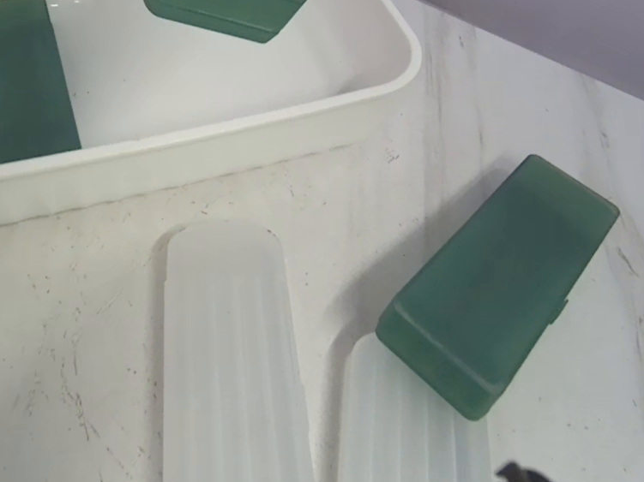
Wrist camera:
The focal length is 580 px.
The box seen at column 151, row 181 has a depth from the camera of 0.380 m.
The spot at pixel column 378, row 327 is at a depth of 0.344 m.
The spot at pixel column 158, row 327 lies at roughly 0.348 m from the camera.
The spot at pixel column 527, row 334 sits 0.346 m from the camera.
